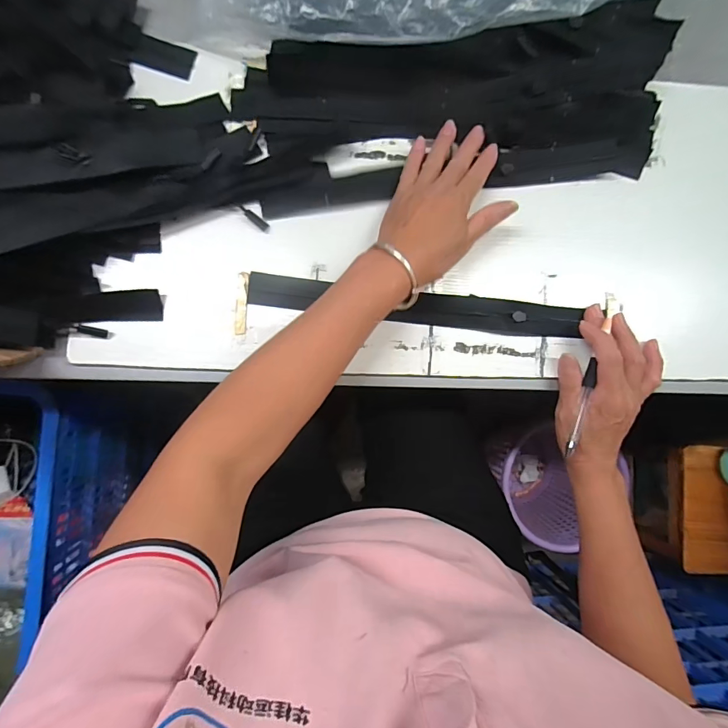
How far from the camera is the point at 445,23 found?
348 mm

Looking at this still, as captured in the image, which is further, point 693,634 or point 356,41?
point 693,634

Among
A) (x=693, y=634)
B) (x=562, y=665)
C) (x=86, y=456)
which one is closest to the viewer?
(x=562, y=665)

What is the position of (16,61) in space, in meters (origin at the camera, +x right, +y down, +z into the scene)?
(-0.283, -0.246, 0.341)

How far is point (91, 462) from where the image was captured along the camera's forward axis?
2.054 ft

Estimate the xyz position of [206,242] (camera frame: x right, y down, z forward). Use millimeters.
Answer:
(-150, -116, 398)

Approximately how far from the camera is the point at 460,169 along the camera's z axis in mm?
391

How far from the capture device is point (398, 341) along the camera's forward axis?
0.408 m

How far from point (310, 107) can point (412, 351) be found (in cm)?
25.6

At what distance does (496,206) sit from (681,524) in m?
0.723

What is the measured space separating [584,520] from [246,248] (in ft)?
1.388

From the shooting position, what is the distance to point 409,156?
399mm

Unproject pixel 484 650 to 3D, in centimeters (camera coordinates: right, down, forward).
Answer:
(7.2, 17.2, 25.2)

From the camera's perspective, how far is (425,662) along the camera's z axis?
0.795ft

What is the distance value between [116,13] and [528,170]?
1.352ft

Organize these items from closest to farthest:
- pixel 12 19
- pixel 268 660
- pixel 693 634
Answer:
pixel 268 660, pixel 12 19, pixel 693 634

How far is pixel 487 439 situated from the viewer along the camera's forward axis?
3.339ft

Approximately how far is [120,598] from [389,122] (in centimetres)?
43.1

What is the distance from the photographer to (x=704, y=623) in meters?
0.808

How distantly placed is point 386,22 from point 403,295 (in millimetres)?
237

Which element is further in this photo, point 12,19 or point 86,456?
point 86,456

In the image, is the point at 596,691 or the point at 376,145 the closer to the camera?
the point at 596,691

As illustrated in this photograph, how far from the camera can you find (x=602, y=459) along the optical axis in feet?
1.335
